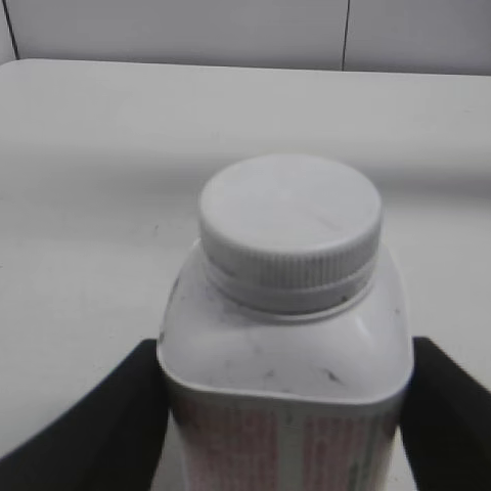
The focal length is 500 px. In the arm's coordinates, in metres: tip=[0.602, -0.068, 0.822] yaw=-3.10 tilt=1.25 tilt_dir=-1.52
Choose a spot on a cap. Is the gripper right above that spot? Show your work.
Cap: at (291, 230)
Spot straight below the gripper: (282, 361)
Error right in the image ≈ 0.002 m
Error up in the image ≈ -0.001 m
Image right, in the arm's axes = (cos(yaw), sin(yaw)) = (cos(-3.10), sin(-3.10)) = (-0.999, -0.042)
Image up, in the arm's axes = (-sin(yaw), cos(yaw)) = (0.042, -0.999)
Move = error right × image right + error up × image up = 0.002 × (-0.999, -0.042) + (-0.001) × (0.042, -0.999) = (-0.002, 0.001) m
Target = tip + move = (0.602, -0.068) + (-0.002, 0.001) = (0.600, -0.067) m
Distance to move = √((-0.002)² + 0.001²) = 0.002 m
Lined up (within 0.02 m)? 0.002 < 0.02, so yes
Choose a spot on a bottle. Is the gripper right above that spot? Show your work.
Bottle: at (285, 389)
Spot straight below the gripper: (282, 361)
Error right in the image ≈ 0.001 m
Error up in the image ≈ -0.018 m
Image right, in the arm's axes = (cos(yaw), sin(yaw)) = (cos(-3.10), sin(-3.10)) = (-0.999, -0.042)
Image up, in the arm's axes = (-sin(yaw), cos(yaw)) = (0.042, -0.999)
Move = error right × image right + error up × image up = 0.001 × (-0.999, -0.042) + (-0.018) × (0.042, -0.999) = (-0.002, 0.018) m
Target = tip + move = (0.602, -0.068) + (-0.002, 0.018) = (0.600, -0.050) m
Distance to move = √((-0.002)² + 0.018²) = 0.018 m
Lined up (within 0.02 m)? 0.018 < 0.02, so yes
